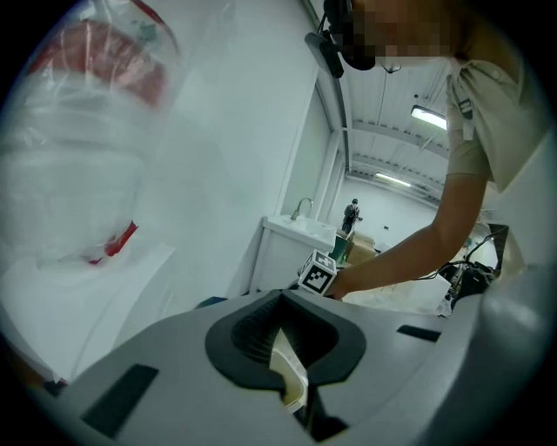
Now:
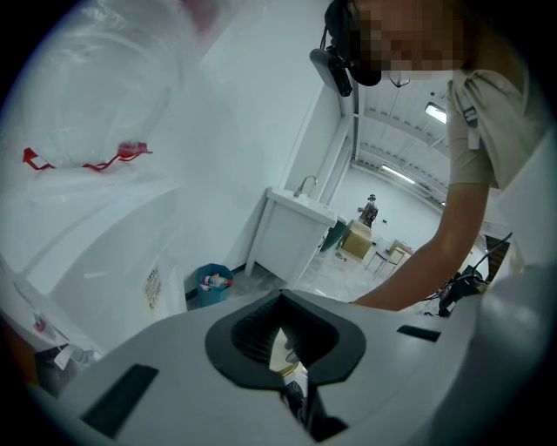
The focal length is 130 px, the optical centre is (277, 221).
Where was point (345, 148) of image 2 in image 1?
[337, 162]
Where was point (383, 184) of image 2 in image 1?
[379, 190]
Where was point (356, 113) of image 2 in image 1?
[344, 127]
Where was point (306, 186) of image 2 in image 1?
[303, 208]
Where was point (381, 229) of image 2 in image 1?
[383, 236]
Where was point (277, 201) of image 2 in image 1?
[273, 230]
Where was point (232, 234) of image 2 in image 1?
[232, 267]
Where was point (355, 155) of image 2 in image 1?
[349, 167]
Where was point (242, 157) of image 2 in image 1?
[234, 193]
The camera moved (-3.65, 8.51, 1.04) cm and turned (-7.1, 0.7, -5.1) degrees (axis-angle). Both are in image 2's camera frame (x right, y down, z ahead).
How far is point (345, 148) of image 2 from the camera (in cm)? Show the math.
Same point in image 1: (337, 162)
Lens distortion: too large to triangulate
Depth by eye ≈ 299.6 cm
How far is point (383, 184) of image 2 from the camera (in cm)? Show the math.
Same point in image 1: (379, 190)
Lens distortion: too large to triangulate
Depth by eye ≈ 403.1 cm
